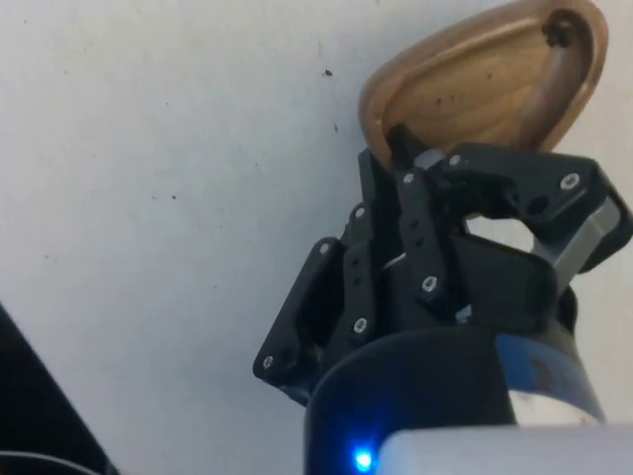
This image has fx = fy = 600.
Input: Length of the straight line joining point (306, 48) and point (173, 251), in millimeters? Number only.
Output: 167
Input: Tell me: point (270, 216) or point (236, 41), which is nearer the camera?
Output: point (236, 41)
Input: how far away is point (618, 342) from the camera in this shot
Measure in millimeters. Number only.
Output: 384
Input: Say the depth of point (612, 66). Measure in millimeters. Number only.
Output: 290
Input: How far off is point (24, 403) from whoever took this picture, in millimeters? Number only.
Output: 543
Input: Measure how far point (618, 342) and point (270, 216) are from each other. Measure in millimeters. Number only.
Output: 234
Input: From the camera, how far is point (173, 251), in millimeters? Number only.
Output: 403
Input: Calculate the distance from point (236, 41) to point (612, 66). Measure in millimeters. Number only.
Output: 186
